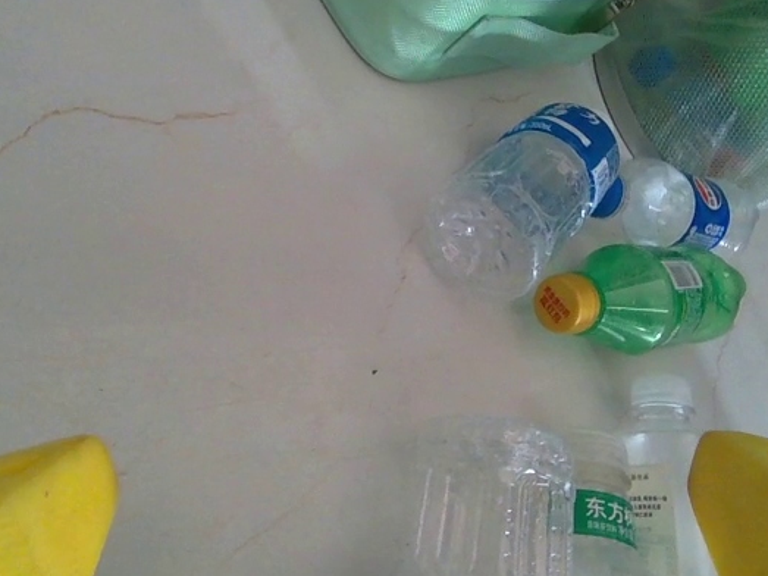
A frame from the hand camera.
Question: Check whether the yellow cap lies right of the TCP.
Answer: yes

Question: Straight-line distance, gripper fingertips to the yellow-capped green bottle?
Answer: The gap is 236 mm.

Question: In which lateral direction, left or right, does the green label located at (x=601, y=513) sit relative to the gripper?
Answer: Confirmed: right.

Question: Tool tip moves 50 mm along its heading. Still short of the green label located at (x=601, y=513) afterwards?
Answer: yes

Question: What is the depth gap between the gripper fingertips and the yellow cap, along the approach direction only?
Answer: Approx. 171 mm.

